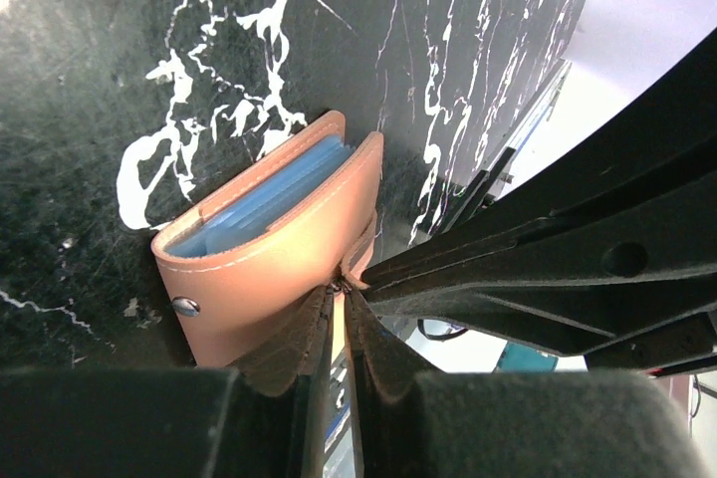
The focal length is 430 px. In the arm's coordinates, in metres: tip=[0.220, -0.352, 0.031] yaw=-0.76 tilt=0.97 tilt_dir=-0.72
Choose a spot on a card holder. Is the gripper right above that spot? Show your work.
Card holder: pixel (261, 244)
Where the gripper would land: (290, 268)
Error right in the picture ≈ -0.024 m
Error up in the picture ≈ 0.047 m
Picture right, in the arm's axes = (cos(yaw), sin(yaw)) = (cos(-0.76), sin(-0.76)) = (0.725, -0.689)
Picture up, in the arm's axes = (-sin(yaw), cos(yaw)) = (0.689, 0.725)
Move = error right × picture right + error up × picture up = -0.024 × (0.725, -0.689) + 0.047 × (0.689, 0.725) = (0.015, 0.051) m
Goal = tip + move = (0.220, -0.352) + (0.015, 0.051) = (0.235, -0.301) m
Length of the move = √(0.015² + 0.051²) = 0.053 m
Lined up (within 0.02 m)? 0.053 ≥ 0.02, so no
